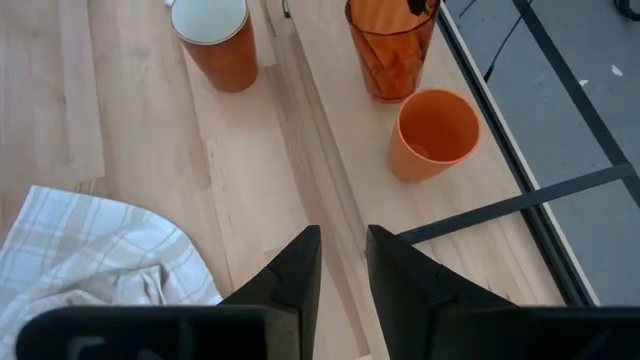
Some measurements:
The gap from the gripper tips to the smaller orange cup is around twenty-nine centimetres.
